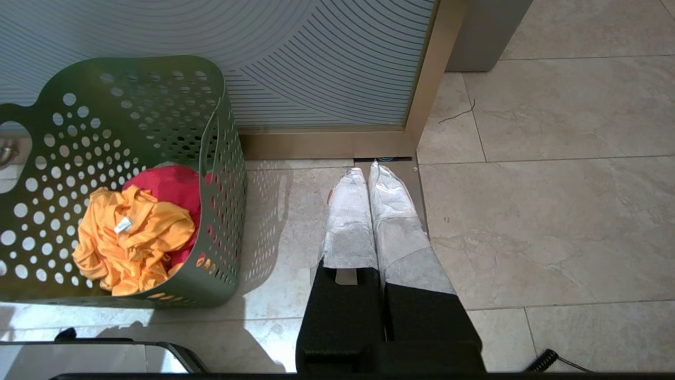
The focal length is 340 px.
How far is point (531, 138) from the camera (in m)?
0.818
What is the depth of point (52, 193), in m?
0.519
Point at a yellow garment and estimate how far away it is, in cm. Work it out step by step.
Location: (120, 259)
Endpoints: (105, 289), (150, 195)
Size in pixels = sqrt((150 - 105)^2 + (289 - 195)^2) = 104 px
Physical size ≈ 17.3 cm
Distance from the camera = focal length * physical size / size in pixels = 340 * 17.3 / 104 = 56.6 cm
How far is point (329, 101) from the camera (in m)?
0.648
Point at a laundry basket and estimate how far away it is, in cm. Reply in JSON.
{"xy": [127, 114], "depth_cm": 63.8}
